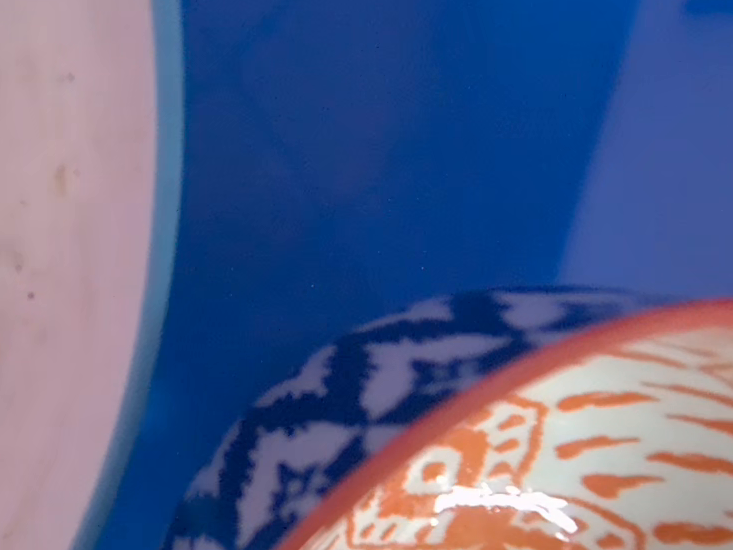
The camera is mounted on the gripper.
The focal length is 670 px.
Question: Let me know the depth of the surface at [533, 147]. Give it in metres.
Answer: 0.160 m

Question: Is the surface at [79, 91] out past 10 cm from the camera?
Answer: nope

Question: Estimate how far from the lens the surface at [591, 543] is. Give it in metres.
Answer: 0.138 m

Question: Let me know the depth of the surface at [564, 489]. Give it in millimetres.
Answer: 134 mm

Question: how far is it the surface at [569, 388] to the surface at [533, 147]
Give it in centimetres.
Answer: 5.7 cm

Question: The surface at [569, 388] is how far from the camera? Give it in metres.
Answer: 0.122 m

